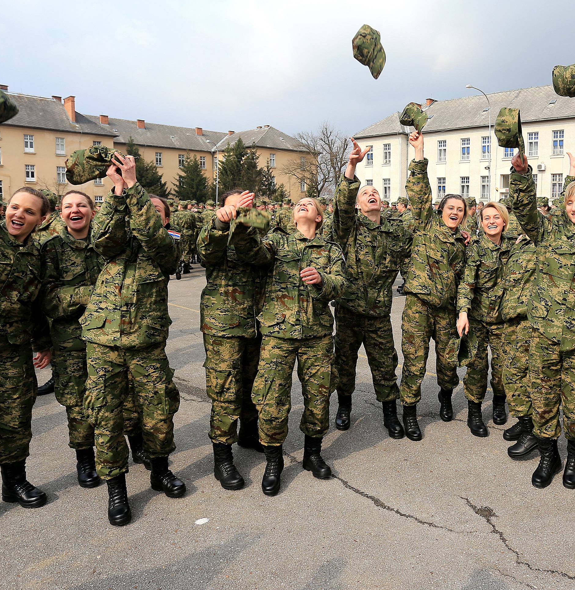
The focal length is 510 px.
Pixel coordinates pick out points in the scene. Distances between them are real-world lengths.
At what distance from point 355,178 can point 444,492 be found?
2436 mm

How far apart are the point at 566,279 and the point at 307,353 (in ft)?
6.44

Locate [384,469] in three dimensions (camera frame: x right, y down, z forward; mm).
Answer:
(766, 1378, 4056)

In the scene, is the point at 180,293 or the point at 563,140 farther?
the point at 563,140

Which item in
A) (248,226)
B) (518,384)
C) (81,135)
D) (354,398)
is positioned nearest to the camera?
(248,226)

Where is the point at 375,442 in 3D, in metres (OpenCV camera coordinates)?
(0.79, 1.32, 4.59)

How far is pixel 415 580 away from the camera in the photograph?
2.74m

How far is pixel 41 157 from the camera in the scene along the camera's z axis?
51416mm

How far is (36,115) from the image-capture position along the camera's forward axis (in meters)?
51.2

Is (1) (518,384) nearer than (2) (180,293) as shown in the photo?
Yes

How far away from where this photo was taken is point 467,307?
4.63m

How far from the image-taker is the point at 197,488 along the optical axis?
3.78 meters

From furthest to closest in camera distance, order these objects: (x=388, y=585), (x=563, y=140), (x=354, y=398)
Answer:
(x=563, y=140) → (x=354, y=398) → (x=388, y=585)

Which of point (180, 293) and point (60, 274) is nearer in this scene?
point (60, 274)

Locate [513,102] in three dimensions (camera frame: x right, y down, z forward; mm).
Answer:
(20382, -17311, 46199)

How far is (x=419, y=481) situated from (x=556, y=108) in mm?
47600

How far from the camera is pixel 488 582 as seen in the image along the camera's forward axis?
8.93ft

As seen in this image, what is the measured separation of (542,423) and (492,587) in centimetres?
157

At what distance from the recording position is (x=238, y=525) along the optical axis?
3274 mm

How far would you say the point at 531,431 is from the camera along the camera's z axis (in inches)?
177

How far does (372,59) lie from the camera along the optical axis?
4.40 meters

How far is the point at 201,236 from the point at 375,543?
2245 mm

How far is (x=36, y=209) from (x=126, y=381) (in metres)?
1.42
